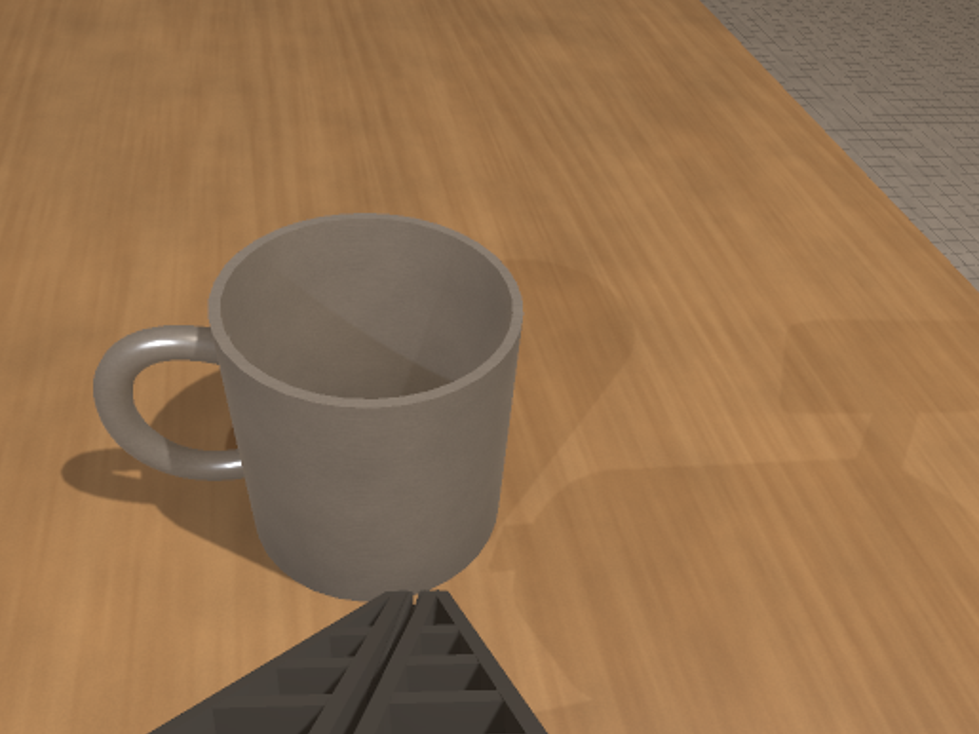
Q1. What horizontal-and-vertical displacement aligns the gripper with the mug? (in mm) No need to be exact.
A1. left by 51mm, up by 18mm

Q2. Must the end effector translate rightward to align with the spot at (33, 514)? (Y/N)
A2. N

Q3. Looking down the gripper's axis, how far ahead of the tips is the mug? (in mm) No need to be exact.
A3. about 170mm

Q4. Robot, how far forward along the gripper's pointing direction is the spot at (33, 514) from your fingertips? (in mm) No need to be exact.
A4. about 138mm

